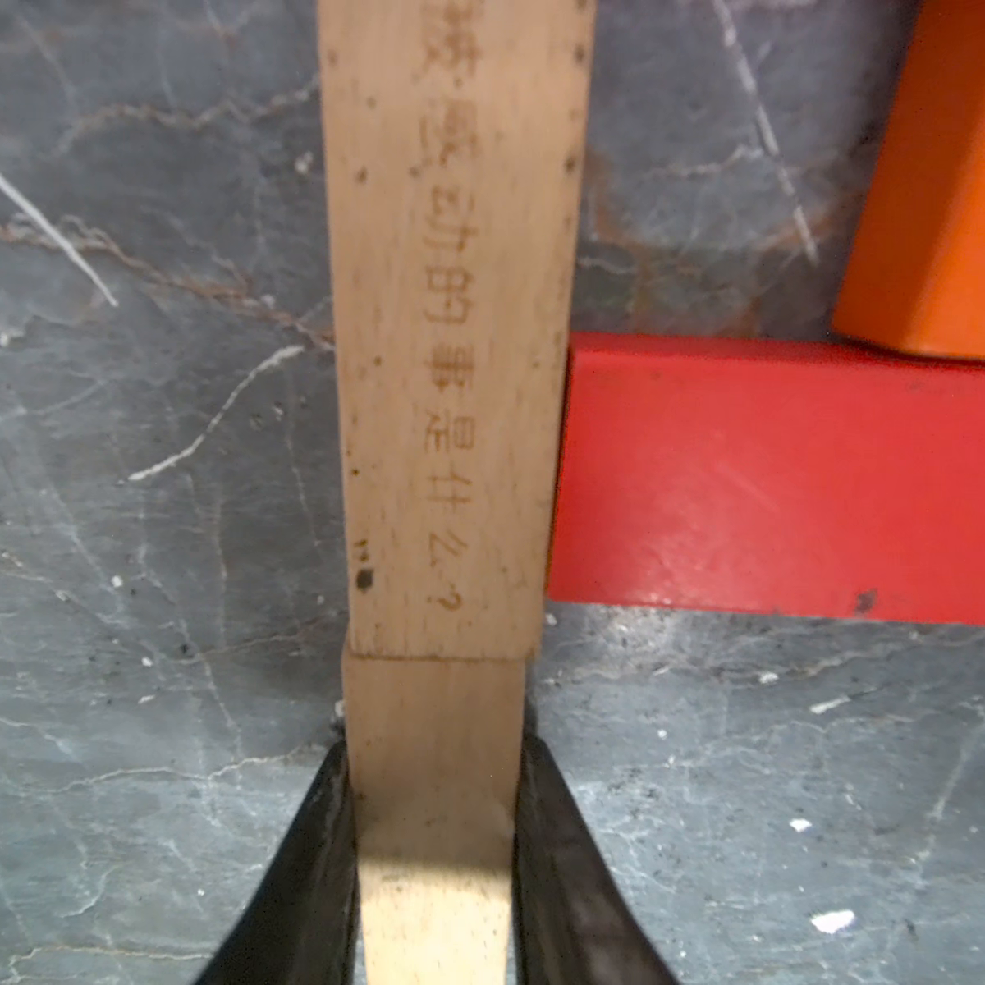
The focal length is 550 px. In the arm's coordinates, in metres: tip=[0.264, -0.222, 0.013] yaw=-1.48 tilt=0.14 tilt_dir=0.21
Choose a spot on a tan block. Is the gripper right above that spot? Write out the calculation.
Tan block: at (433, 740)
Spot straight below the gripper: (438, 782)
Offset right in the image: about 0.000 m
Offset up in the image: about 0.021 m
Image right, in the arm's axes = (cos(yaw), sin(yaw)) = (cos(-1.48), sin(-1.48)) = (0.091, -0.996)
Image up, in the arm's axes = (-sin(yaw), cos(yaw)) = (0.996, 0.091)
Move = offset right * image right + offset up * image up = 0.000 * (0.091, -0.996) + 0.021 * (0.996, 0.091) = (0.021, 0.002) m
Goal = tip + move = (0.264, -0.222) + (0.021, 0.002) = (0.285, -0.220) m
Distance to move = sqrt(0.021^2 + 0.002^2) = 0.021 m
Lined up (within 0.02 m)? 0.021 >= 0.02, so no
